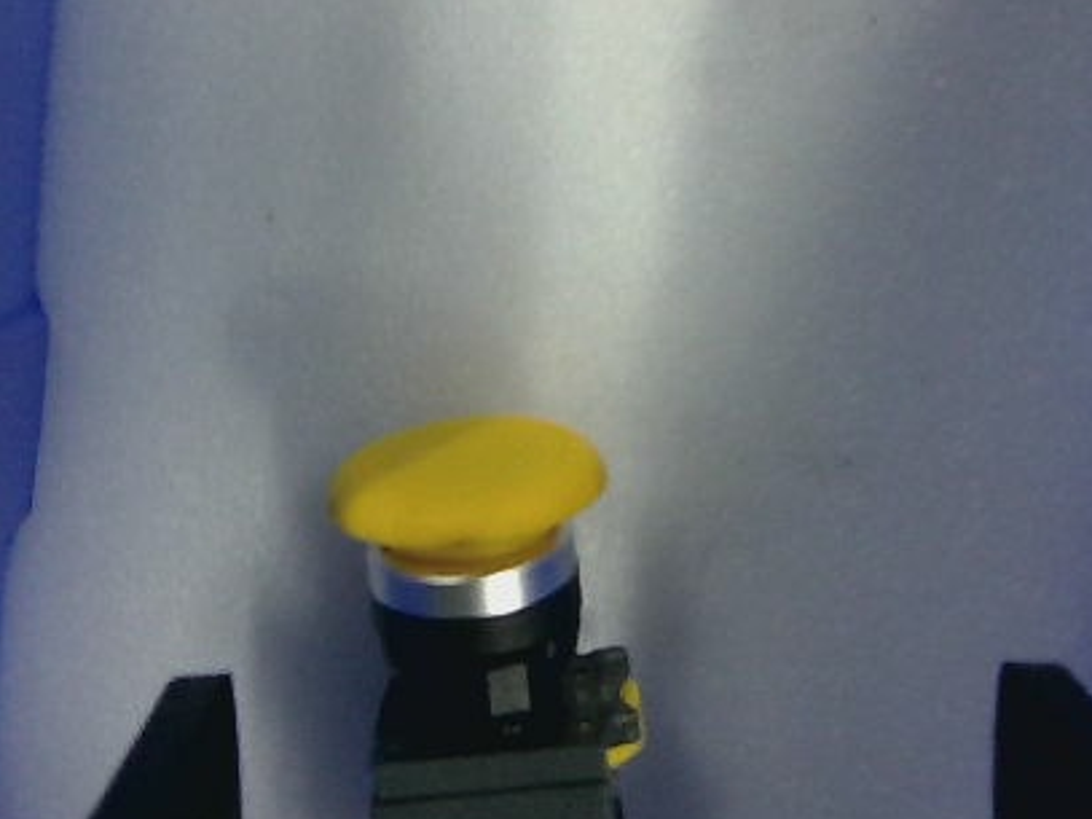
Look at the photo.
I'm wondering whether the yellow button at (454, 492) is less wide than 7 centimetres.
Yes
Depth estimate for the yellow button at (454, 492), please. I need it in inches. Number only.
6.7
